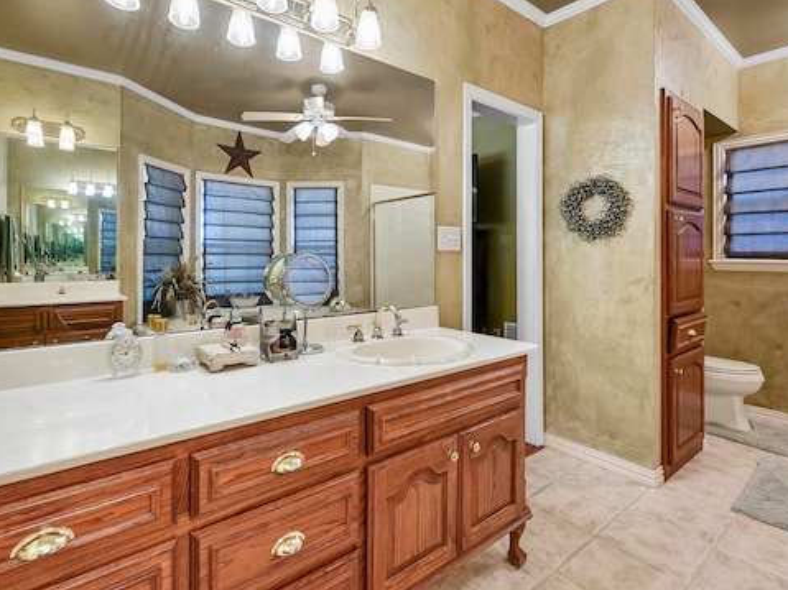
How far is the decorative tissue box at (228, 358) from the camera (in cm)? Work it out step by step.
Edges: (197, 360), (259, 352)
True size ≈ 19.4 cm
Apparent size = √((259 - 197)² + (360 - 352)²) = 63 px
Focal length ≈ 440 px
Depth = focal length · true size / apparent size = 440 · 19.4 / 63 = 135.5 cm
